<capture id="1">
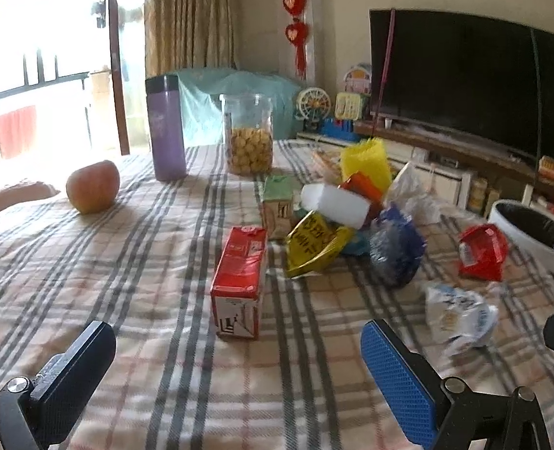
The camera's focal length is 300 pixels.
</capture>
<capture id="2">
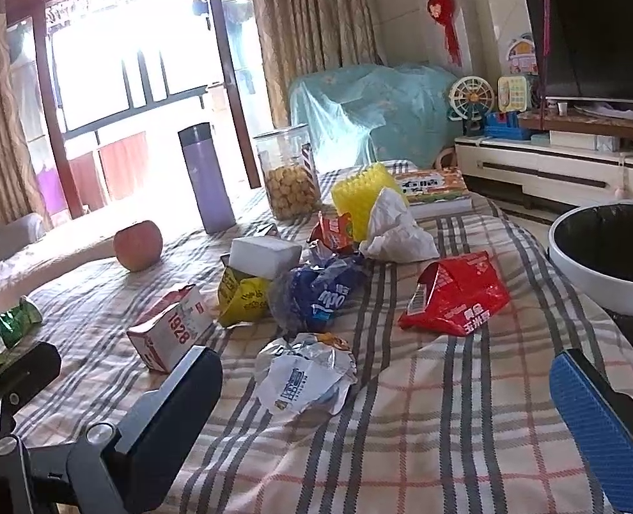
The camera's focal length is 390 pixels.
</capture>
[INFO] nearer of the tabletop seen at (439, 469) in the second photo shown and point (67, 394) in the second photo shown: the tabletop seen at (439, 469) in the second photo shown
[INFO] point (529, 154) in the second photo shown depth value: 1512 millimetres
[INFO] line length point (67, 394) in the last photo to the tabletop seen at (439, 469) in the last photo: 354 millimetres
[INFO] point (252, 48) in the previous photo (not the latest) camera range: 2522 millimetres
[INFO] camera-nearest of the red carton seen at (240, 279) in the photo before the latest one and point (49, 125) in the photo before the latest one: the red carton seen at (240, 279) in the photo before the latest one
